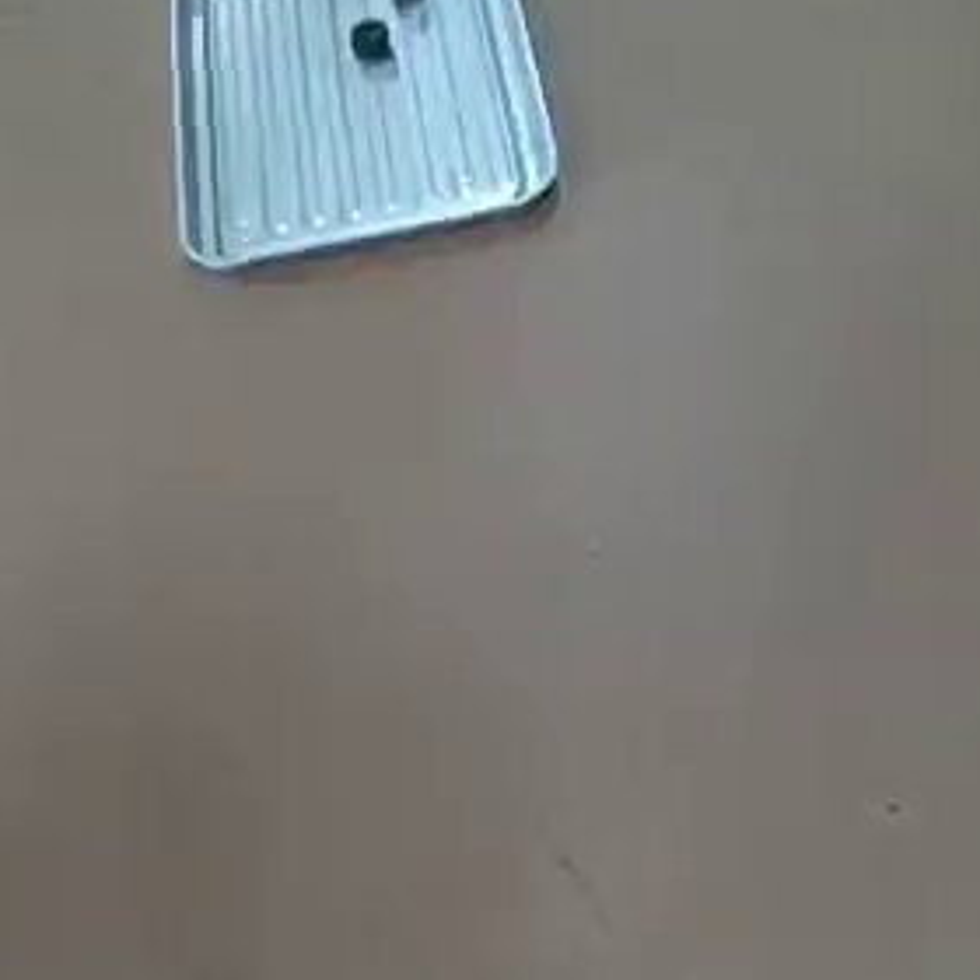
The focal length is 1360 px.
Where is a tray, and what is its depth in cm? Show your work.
Pixel: (316, 141)
Edges: (178, 117), (531, 45)
Span in pixels = √((531 - 178)² + (117 - 45)²) = 360 px
Actual span ≈ 19.9 cm
Depth = focal length · actual span / span in pixels = 1360 · 19.9 / 360 = 75.2 cm
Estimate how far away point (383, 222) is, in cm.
69.1
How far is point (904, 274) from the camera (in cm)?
62.6
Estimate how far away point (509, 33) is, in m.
0.740
